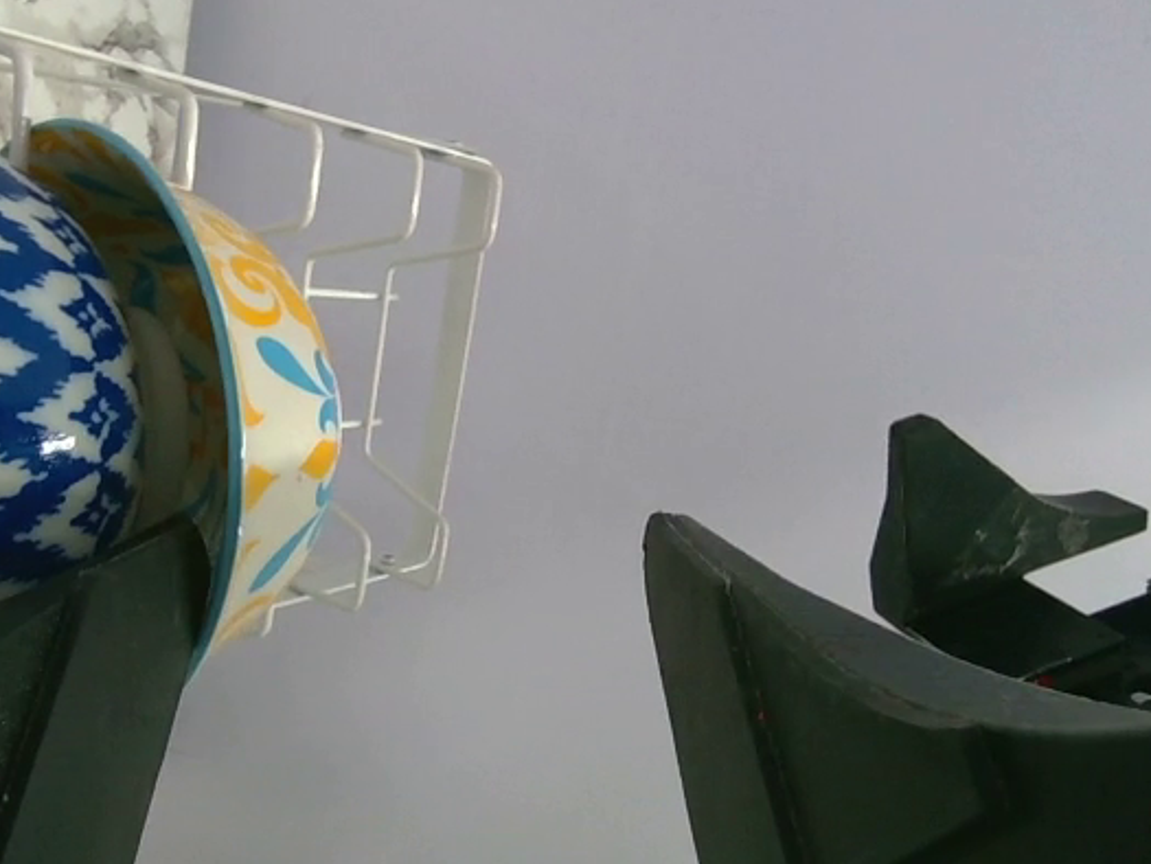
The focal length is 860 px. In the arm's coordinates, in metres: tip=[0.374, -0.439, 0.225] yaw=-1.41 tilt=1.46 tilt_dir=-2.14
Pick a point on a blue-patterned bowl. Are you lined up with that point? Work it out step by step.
Blue-patterned bowl: pixel (5, 424)
Spot straight below the gripper: (282, 510)
Gap right in the image: about 0.012 m (as if seen from straight overhead; perspective puts the point's pixel left of the landing spot)
Gap up in the image: about 0.035 m
Image right, in the arm's axes = (cos(yaw), sin(yaw)) = (cos(-1.41), sin(-1.41)) = (0.160, -0.987)
Image up, in the arm's axes = (-sin(yaw), cos(yaw)) = (0.987, 0.160)
Move = gap right * image right + gap up * image up = 0.012 * (0.160, -0.987) + 0.035 * (0.987, 0.160) = (0.036, -0.006) m
New position = tip + move = (0.374, -0.439) + (0.036, -0.006) = (0.410, -0.445) m
Length of the move = sqrt(0.036^2 + (-0.006)^2) = 0.036 m
Lined up (within 0.02 m)? 0.036 >= 0.02, so no
